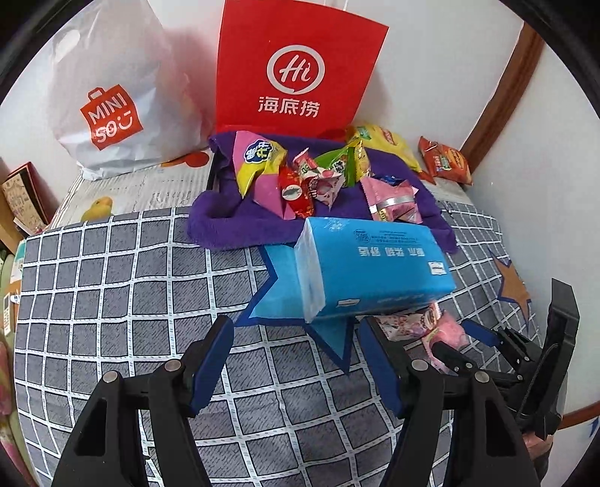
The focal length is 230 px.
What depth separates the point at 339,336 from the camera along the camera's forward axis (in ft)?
0.683

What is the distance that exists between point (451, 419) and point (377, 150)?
1.452 feet

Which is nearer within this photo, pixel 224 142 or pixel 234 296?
pixel 234 296

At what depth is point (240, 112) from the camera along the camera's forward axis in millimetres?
296

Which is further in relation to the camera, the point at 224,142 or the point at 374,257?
the point at 224,142

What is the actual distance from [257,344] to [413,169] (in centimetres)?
46.4

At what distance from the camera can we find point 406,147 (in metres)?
0.429

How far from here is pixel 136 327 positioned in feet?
0.553

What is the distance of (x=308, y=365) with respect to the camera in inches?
7.35

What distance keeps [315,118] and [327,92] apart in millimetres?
50

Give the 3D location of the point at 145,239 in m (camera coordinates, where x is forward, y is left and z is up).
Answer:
(0.217, 0.168, 0.024)

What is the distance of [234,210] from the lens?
258mm

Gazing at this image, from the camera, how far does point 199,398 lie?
0.065 metres

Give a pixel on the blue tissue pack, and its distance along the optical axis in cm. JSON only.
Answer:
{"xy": [369, 268], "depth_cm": 18.5}

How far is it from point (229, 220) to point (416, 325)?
0.211 metres

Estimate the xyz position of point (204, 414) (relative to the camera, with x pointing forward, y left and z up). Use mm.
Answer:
(144, 73, -123)

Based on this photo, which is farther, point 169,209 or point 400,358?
point 169,209

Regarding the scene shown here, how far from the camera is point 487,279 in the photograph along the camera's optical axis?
0.970ft
